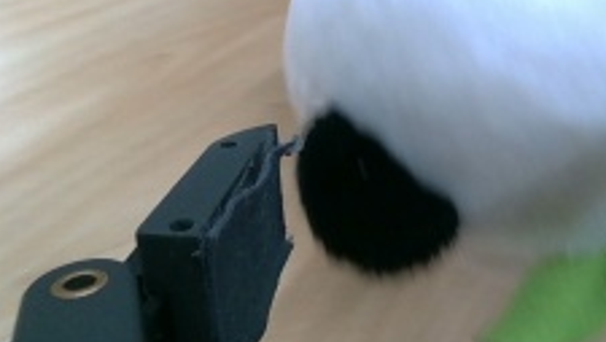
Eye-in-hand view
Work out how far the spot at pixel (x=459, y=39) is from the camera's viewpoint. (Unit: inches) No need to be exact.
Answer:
Roughly 5 inches.
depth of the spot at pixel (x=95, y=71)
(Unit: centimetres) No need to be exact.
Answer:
It's roughly 30 centimetres from the lens.
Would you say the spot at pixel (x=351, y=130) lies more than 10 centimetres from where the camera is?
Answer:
yep
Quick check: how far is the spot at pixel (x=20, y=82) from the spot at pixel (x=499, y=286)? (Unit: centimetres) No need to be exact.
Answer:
Best guess: 23 centimetres.
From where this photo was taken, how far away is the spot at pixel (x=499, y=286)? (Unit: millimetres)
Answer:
250 millimetres from the camera.
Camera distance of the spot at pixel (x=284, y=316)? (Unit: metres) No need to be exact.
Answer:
About 0.23 metres.
